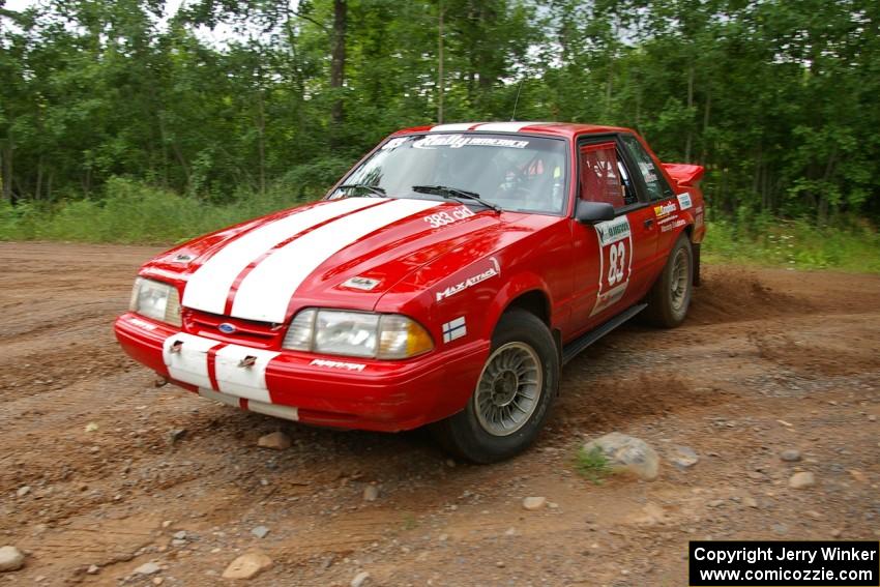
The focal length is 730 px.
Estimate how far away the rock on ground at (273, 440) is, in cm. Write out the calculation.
Endpoints: (256, 441), (290, 441)
Physical size ≈ 16.9 cm
Size in pixels = 290 − 256 = 34 px
Depth = focal length × physical size / size in pixels = 730 × 16.9 / 34 = 362.9 cm
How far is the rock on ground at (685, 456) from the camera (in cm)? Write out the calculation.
Endpoints: (667, 457), (699, 457)
Physical size ≈ 14.9 cm
Size in pixels = 699 − 667 = 32 px
Depth = focal length × physical size / size in pixels = 730 × 14.9 / 32 = 339.9 cm
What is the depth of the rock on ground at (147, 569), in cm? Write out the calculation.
Endpoints: (133, 572), (160, 565)
Physical size ≈ 10.2 cm
Size in pixels = √((160 − 133)² + (572 − 565)²) = 28 px
Depth = focal length × physical size / size in pixels = 730 × 10.2 / 28 = 265.9 cm
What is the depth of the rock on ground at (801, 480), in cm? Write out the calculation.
Endpoints: (788, 480), (815, 480)
Physical size ≈ 11.7 cm
Size in pixels = 815 − 788 = 27 px
Depth = focal length × physical size / size in pixels = 730 × 11.7 / 27 = 316.3 cm
